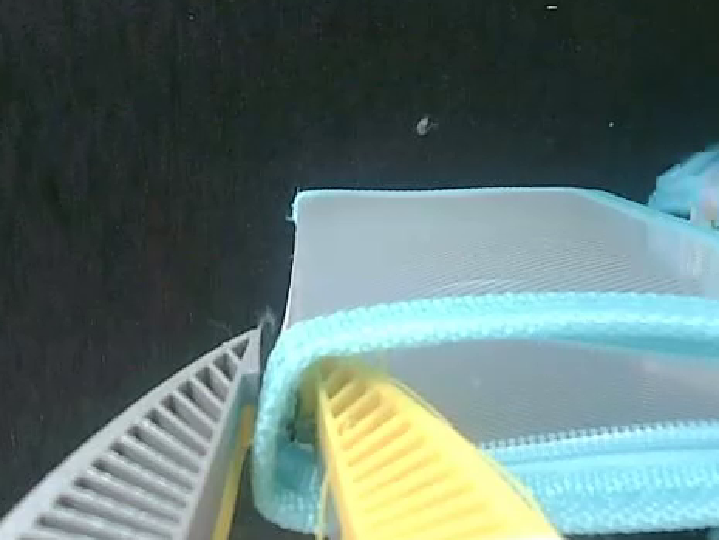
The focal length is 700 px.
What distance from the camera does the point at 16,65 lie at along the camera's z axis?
295mm

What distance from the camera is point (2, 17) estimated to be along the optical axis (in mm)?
295

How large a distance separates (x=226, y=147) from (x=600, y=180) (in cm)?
15.7

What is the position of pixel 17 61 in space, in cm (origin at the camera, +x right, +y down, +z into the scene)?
(-14.6, -8.9, 29.5)

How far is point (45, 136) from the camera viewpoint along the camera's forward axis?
0.294 metres

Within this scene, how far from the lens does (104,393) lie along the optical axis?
29.3 centimetres

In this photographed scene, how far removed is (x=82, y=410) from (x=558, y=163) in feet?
0.735

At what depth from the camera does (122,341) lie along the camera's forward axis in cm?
29.3

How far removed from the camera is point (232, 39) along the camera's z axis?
0.294 m

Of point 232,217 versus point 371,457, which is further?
point 232,217

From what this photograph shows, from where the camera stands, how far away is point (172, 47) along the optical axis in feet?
0.966

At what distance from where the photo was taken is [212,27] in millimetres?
294

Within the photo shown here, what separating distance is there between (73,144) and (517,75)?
7.48 inches

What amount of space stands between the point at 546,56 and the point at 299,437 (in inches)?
9.01

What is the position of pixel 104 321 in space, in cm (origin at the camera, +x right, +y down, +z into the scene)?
(-10.7, 2.1, 29.3)

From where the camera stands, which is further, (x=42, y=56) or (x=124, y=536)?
(x=42, y=56)

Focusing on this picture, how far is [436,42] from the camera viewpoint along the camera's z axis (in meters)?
0.295

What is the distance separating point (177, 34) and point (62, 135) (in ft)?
0.212

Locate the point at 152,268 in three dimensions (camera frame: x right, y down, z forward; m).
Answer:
(-0.087, -0.001, 0.293)

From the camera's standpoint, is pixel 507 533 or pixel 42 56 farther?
pixel 42 56

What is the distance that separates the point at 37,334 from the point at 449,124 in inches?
7.64
